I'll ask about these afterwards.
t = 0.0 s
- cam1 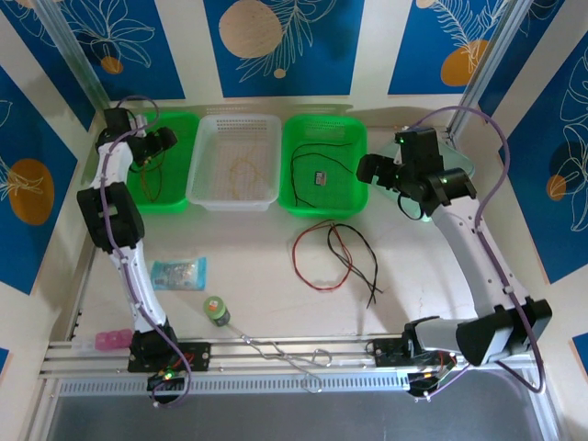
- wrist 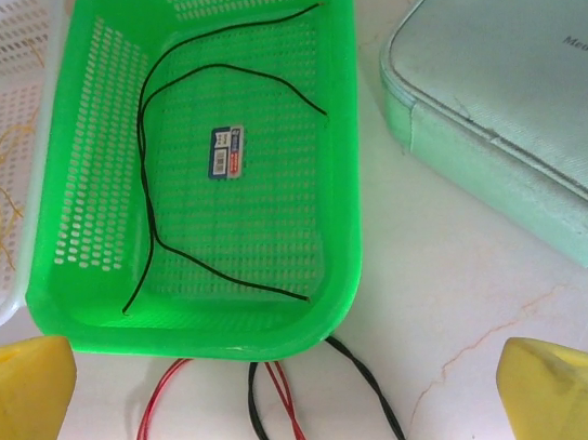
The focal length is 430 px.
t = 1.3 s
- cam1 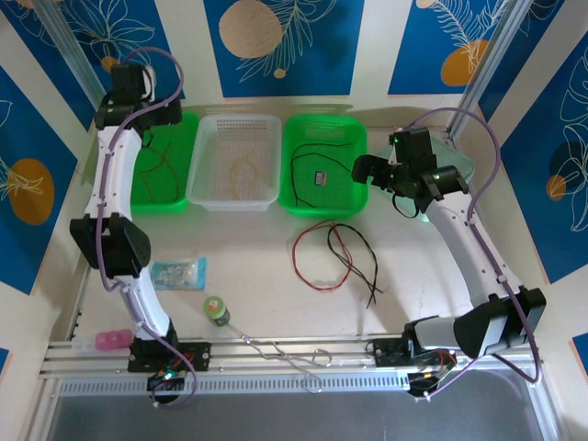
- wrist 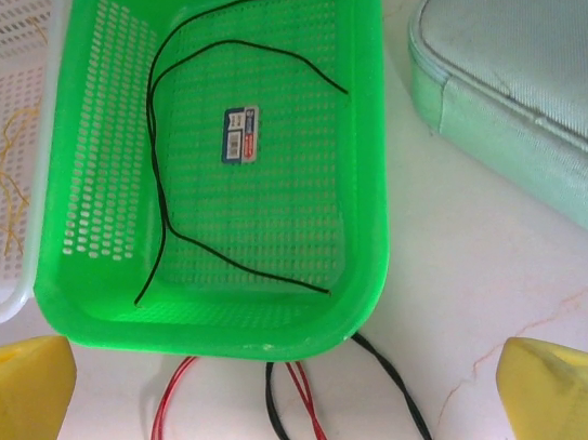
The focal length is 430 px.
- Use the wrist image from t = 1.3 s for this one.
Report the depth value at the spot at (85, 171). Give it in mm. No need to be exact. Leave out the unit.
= 350
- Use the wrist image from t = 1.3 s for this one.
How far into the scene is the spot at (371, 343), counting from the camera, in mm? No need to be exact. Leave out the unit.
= 329
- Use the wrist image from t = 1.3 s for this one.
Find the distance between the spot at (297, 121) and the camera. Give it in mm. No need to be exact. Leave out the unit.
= 380
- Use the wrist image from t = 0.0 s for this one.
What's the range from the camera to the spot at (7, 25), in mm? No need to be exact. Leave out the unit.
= 452
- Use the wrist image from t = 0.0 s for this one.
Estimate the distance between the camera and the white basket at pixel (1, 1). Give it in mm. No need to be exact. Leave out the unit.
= 425
